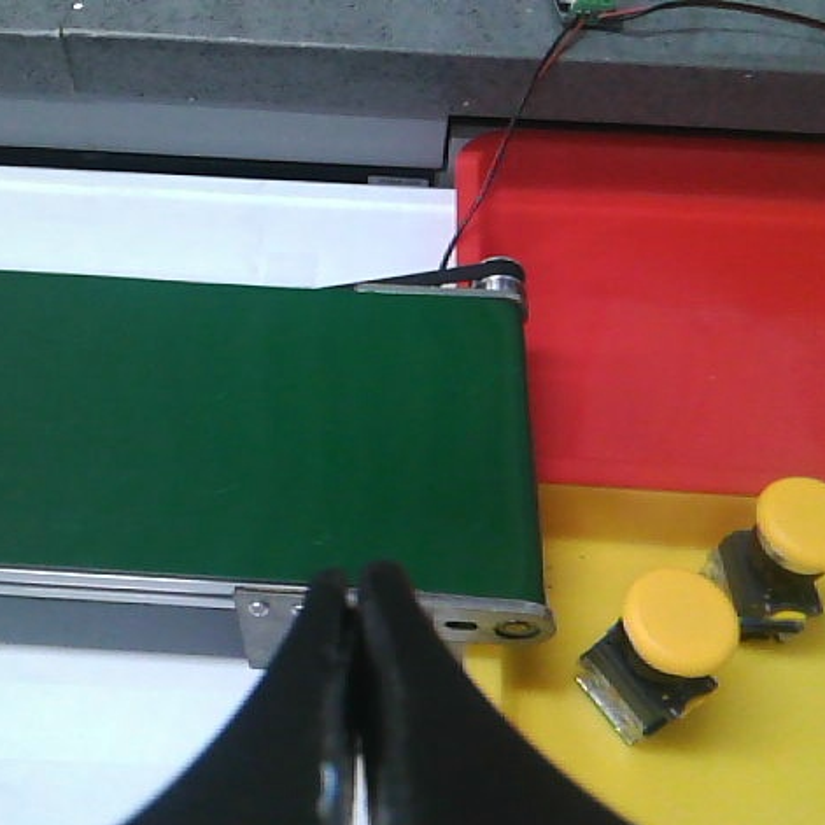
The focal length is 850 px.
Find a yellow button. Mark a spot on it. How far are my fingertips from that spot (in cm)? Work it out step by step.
Where the fingertips would meet: at (364, 634), depth: about 11.7 cm
Yellow button: at (678, 617), depth: about 29.2 cm
Ahead = object depth - fingertip depth = 29.2 - 11.7 = 17.5 cm
Right of the fingertips: about 10.7 cm
Down from the fingertips: about 4.1 cm
Straight-line distance = sqrt(ahead^2 + right^2 + down^2) = sqrt(17.5^2 + 10.7^2 + 4.1^2) = 20.9 cm
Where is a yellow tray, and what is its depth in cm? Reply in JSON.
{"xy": [799, 748], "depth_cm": 33.8}
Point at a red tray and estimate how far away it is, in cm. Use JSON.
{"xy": [722, 331], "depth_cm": 47.7}
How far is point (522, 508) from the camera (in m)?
0.33
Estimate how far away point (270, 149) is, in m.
0.56
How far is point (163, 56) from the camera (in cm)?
49.4
